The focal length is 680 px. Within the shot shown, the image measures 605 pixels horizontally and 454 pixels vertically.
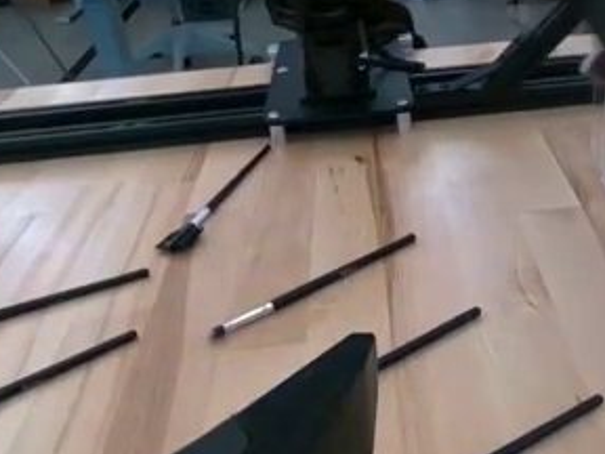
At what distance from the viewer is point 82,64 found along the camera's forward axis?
2893 mm

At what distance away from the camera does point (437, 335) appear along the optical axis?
14.00 inches

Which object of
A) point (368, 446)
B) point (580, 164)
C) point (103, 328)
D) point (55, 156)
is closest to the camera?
point (368, 446)

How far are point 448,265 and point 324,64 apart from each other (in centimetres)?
23.8

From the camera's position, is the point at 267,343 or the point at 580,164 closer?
the point at 267,343

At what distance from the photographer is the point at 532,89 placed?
22.41 inches

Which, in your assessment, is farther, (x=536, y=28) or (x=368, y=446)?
(x=536, y=28)

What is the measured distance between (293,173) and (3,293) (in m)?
0.208

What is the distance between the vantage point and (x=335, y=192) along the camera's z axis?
50.3cm

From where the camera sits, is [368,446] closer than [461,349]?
Yes

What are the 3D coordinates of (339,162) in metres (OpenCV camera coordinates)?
(0.031, -0.050, 0.541)

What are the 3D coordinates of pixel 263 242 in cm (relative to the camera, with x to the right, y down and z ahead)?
(-2.3, 1.1, 46.1)

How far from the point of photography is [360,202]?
48.6 cm

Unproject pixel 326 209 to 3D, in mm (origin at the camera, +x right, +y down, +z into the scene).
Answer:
(19, -12, 485)

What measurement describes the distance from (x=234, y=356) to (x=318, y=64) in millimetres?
289

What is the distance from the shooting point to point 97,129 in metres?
0.620

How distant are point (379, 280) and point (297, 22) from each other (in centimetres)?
25.1

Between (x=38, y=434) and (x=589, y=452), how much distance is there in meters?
0.258

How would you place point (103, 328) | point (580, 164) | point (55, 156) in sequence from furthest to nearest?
1. point (55, 156)
2. point (580, 164)
3. point (103, 328)

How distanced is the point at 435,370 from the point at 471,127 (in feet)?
0.938

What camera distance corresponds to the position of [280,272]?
0.430m

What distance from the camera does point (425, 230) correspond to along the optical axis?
17.52 inches

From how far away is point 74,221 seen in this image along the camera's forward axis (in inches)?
20.61
